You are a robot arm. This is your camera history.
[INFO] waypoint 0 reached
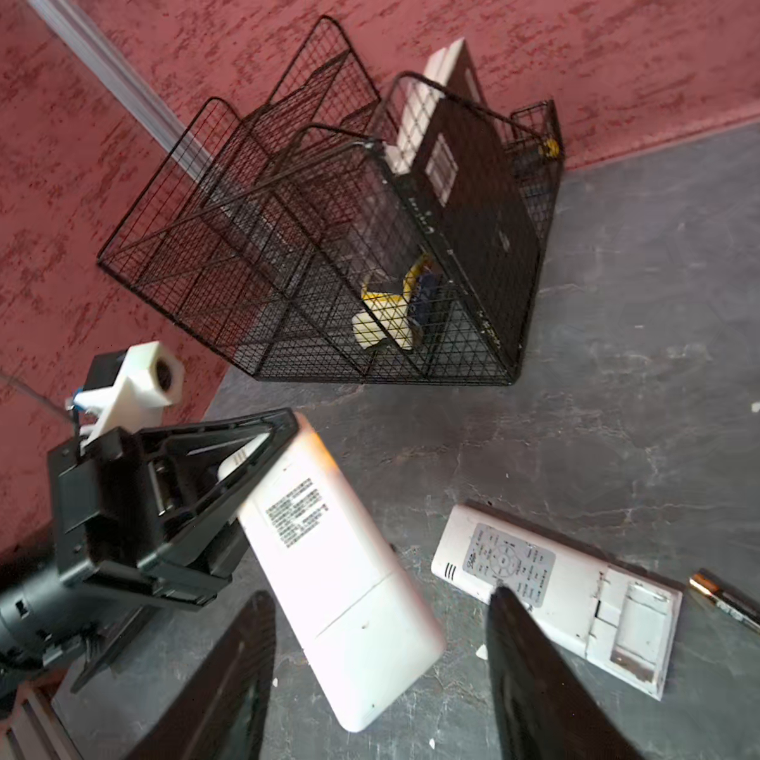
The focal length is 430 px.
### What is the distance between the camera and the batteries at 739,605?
23.5 cm

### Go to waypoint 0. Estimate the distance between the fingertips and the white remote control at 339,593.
10.4 cm

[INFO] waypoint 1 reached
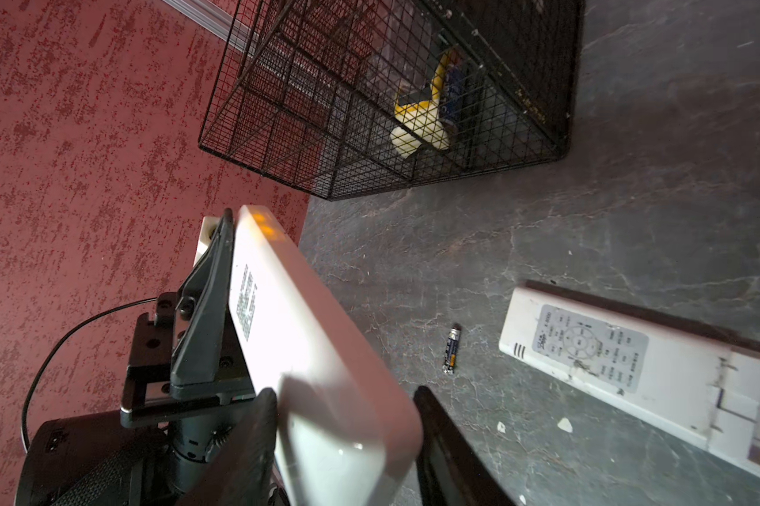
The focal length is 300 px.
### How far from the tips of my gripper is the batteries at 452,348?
23.7 cm

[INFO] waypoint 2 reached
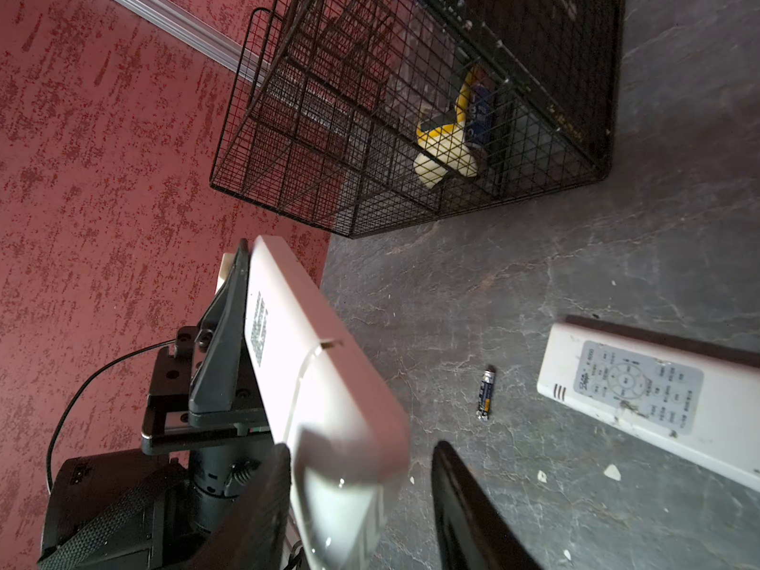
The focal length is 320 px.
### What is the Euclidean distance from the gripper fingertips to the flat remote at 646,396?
20.4 cm

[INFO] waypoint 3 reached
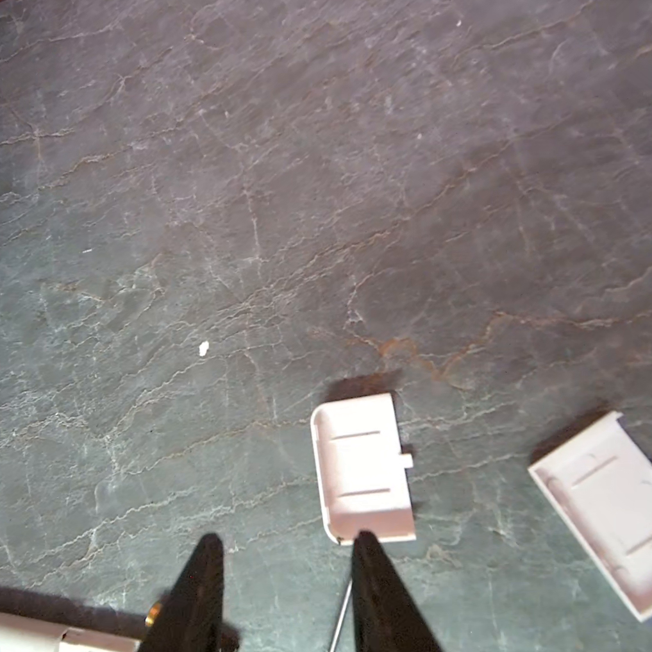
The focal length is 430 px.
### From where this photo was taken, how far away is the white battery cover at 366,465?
18.9 cm

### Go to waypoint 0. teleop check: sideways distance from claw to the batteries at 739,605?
20.3 cm right

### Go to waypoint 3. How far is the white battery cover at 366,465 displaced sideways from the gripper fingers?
4.0 cm right

